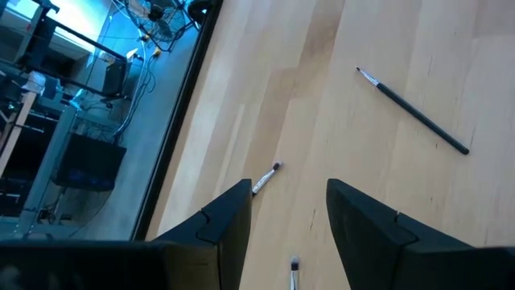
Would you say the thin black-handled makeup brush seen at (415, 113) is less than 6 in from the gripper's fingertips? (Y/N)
N
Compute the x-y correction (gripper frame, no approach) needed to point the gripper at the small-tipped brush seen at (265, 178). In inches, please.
left 0.1 in, down 3.7 in
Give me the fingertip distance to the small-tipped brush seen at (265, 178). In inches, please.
8.7 in
